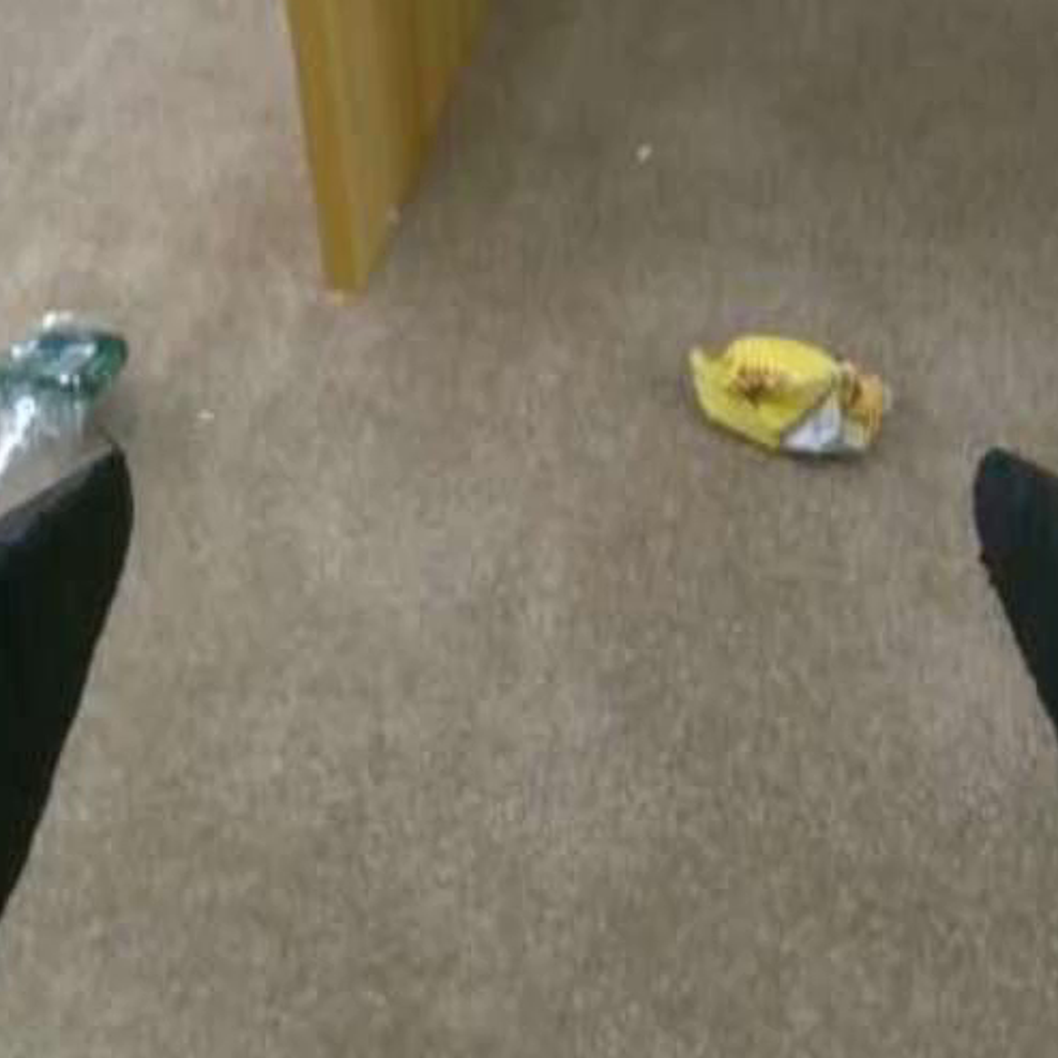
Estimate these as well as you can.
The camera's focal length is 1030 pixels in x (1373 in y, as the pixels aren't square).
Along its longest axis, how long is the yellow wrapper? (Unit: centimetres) ~10.0 centimeters.
